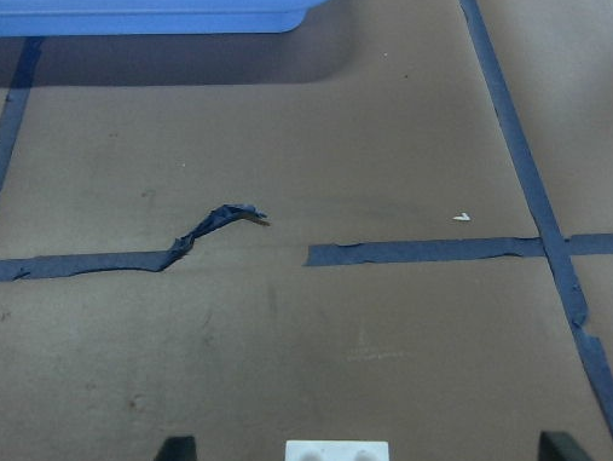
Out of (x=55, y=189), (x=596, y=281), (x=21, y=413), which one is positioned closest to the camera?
(x=21, y=413)

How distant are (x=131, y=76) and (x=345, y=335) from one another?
173 mm

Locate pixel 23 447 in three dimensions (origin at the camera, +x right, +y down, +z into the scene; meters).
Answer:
(-0.094, 0.072, 0.188)

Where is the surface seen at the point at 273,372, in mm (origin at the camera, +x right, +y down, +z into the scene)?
(-12, 51, 203)

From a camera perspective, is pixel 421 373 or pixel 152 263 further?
pixel 152 263

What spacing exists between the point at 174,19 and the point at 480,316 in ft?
0.64

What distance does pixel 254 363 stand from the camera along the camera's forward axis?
0.671 feet

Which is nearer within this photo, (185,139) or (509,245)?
(509,245)

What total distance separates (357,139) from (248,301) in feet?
0.32

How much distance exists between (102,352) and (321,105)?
152mm

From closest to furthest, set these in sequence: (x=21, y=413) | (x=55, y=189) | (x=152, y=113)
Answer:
(x=21, y=413), (x=55, y=189), (x=152, y=113)

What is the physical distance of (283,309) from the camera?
21.7cm

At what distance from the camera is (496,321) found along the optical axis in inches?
8.45

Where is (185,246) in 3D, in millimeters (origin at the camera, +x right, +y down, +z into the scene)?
(-49, 6, 230)

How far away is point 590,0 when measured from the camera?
0.33m

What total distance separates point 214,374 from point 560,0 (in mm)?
293

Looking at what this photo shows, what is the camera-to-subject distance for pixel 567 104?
0.28m

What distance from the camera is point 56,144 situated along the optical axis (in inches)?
10.30

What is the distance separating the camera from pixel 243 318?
8.44 inches

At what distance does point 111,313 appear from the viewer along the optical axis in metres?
0.21

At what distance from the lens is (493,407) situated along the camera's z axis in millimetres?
196

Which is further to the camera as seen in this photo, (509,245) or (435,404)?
(509,245)

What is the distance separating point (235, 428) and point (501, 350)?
10.1 cm
